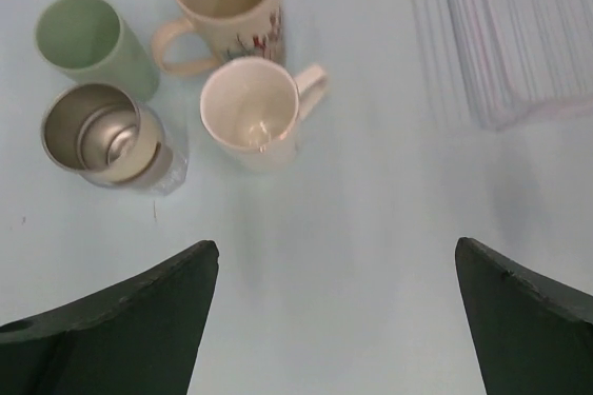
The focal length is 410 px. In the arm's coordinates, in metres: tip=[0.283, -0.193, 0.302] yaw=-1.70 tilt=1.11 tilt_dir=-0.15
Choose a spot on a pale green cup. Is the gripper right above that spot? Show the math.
Pale green cup: pixel (85, 39)
Where the gripper would land: (330, 278)
Offset right in the image ≈ -0.245 m
Offset up in the image ≈ 0.232 m
Image right, in the arm's axes = (cos(yaw), sin(yaw)) = (cos(-1.70), sin(-1.70)) = (-0.129, -0.992)
Image up, in the arm's axes = (-sin(yaw), cos(yaw)) = (0.992, -0.129)
Move = offset right × image right + offset up × image up = -0.245 × (-0.129, -0.992) + 0.232 × (0.992, -0.129) = (0.262, 0.213) m
Goal = tip + move = (0.283, -0.193) + (0.262, 0.213) = (0.545, 0.020) m
Distance to move = √(0.262² + 0.213²) = 0.338 m
Lined up (within 0.02 m)? 0.338 ≥ 0.02, so no
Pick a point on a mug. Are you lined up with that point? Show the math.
Mug: pixel (256, 106)
Where the gripper would land: (330, 278)
Offset right in the image ≈ -0.076 m
Offset up in the image ≈ 0.172 m
Image right, in the arm's axes = (cos(yaw), sin(yaw)) = (cos(-1.70), sin(-1.70)) = (-0.129, -0.992)
Image up, in the arm's axes = (-sin(yaw), cos(yaw)) = (0.992, -0.129)
Move = offset right × image right + offset up × image up = -0.076 × (-0.129, -0.992) + 0.172 × (0.992, -0.129) = (0.180, 0.053) m
Goal = tip + move = (0.283, -0.193) + (0.180, 0.053) = (0.463, -0.140) m
Distance to move = √(0.180² + 0.053²) = 0.188 m
Lined up (within 0.02 m)? 0.188 ≥ 0.02, so no
